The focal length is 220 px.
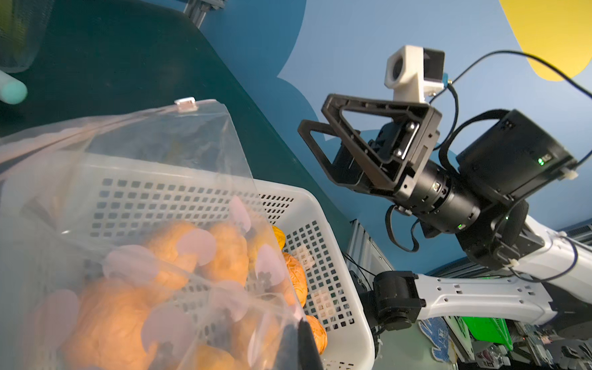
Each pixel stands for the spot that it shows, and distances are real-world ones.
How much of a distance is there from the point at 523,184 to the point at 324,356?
0.982 ft

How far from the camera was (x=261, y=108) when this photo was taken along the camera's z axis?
64.4 cm

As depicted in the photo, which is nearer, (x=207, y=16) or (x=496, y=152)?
(x=496, y=152)

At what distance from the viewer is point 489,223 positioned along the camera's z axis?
0.230 metres

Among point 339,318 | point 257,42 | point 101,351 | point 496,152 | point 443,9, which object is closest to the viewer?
point 101,351

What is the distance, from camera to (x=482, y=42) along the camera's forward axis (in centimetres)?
47.8

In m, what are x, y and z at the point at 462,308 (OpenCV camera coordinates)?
(0.290, 0.202, 0.376)

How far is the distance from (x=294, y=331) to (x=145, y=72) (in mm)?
447

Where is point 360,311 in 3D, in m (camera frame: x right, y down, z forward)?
(0.092, 0.171, 0.312)

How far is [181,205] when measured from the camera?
0.250m

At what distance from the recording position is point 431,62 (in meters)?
0.212

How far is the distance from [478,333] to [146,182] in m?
1.140

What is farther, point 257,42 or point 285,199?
point 257,42

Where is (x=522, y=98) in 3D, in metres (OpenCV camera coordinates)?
(0.484, -0.172, 0.486)

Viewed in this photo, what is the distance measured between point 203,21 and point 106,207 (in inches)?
22.70

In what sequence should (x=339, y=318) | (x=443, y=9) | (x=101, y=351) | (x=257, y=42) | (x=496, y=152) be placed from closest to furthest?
(x=101, y=351) → (x=496, y=152) → (x=339, y=318) → (x=443, y=9) → (x=257, y=42)

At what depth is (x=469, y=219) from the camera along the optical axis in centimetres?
22.6

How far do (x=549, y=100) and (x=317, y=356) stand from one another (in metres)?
0.697

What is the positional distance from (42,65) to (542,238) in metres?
0.627

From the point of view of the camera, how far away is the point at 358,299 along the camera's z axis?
32.1 centimetres

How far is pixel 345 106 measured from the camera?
0.176 meters

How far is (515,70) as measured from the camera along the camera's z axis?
18.59 inches

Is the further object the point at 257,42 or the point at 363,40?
the point at 257,42
